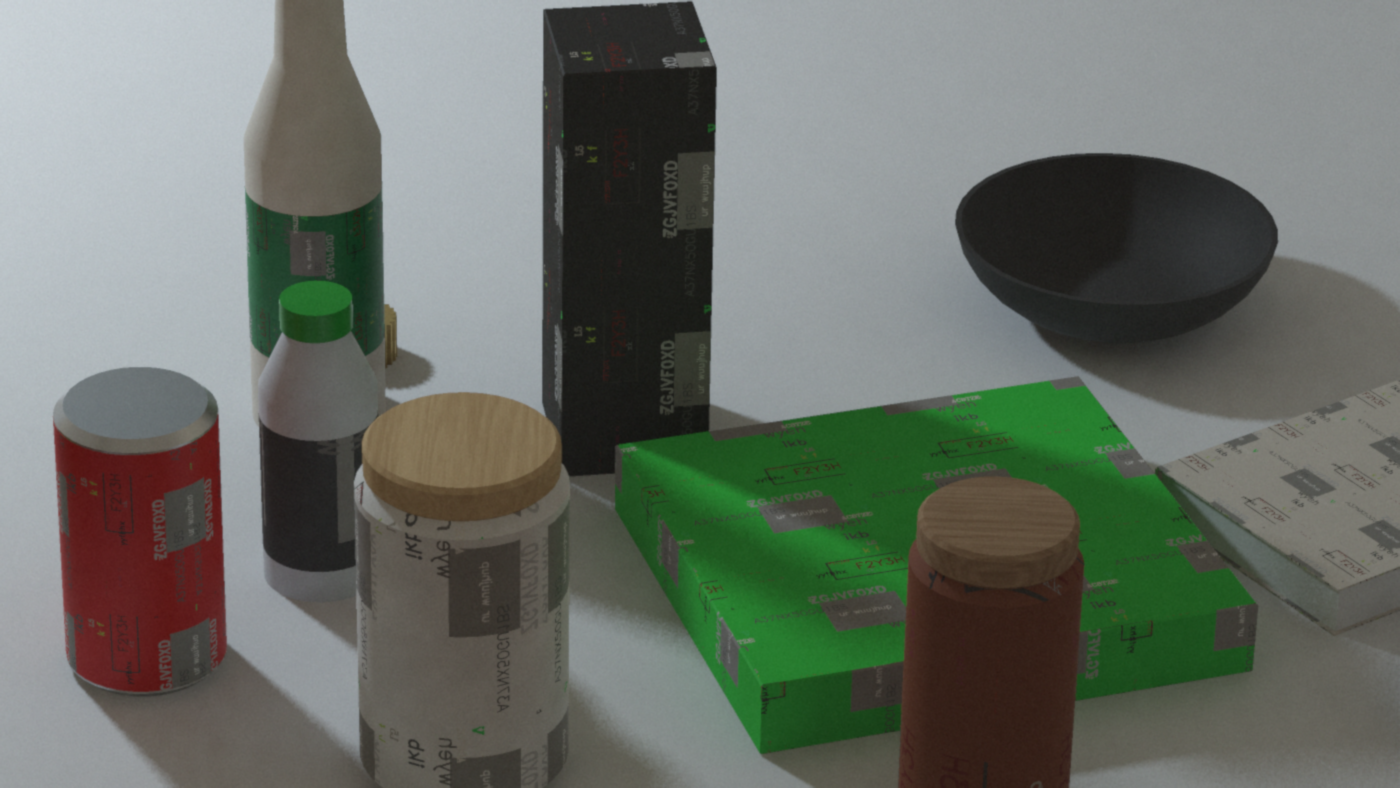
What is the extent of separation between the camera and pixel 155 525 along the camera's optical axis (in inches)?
76.91

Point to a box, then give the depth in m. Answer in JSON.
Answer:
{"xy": [626, 227], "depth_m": 2.096}

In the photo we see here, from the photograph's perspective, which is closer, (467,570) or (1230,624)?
(467,570)

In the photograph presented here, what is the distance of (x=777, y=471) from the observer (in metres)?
2.096

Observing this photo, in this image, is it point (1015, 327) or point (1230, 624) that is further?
point (1015, 327)

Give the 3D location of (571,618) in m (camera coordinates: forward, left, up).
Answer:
(2.055, 0.054, -0.094)

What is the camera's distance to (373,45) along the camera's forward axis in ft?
8.289

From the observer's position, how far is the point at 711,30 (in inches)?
100.35

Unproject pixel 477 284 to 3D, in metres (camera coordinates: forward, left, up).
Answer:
(2.306, 0.105, 0.052)

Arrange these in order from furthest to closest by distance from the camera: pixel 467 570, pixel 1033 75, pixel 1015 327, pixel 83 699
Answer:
pixel 1033 75, pixel 1015 327, pixel 83 699, pixel 467 570

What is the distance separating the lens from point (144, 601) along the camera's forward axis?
1970mm

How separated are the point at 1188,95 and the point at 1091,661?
0.566 meters

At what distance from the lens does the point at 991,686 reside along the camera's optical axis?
6.088ft

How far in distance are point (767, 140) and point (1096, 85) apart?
0.182 m

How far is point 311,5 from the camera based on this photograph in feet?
6.837

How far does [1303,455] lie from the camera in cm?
213.7

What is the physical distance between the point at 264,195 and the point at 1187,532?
42.4cm

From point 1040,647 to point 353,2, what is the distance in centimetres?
83.9
